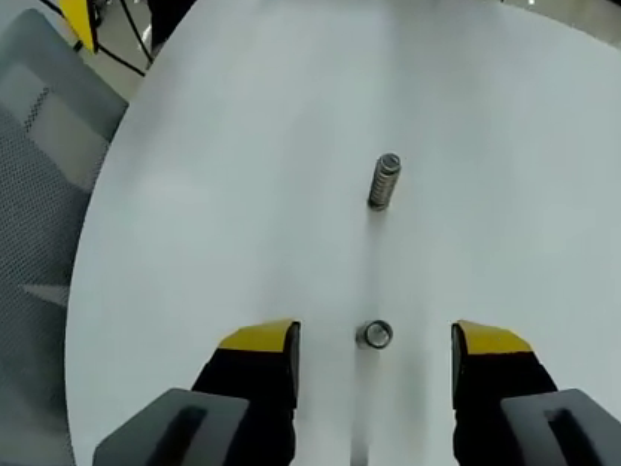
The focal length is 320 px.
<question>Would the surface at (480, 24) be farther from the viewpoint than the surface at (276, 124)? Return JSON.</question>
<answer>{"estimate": true}</answer>
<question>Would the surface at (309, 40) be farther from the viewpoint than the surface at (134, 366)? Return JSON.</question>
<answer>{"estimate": true}</answer>
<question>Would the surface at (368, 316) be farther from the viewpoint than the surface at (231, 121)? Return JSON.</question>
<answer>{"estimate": false}</answer>
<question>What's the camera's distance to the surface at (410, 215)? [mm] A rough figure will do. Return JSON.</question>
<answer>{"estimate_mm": 229}</answer>
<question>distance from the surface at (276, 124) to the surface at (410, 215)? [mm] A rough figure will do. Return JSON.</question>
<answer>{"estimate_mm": 137}</answer>
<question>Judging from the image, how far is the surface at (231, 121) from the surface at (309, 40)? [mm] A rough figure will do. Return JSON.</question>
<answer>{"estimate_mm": 132}</answer>
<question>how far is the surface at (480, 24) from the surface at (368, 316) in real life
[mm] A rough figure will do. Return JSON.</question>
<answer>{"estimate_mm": 396}</answer>
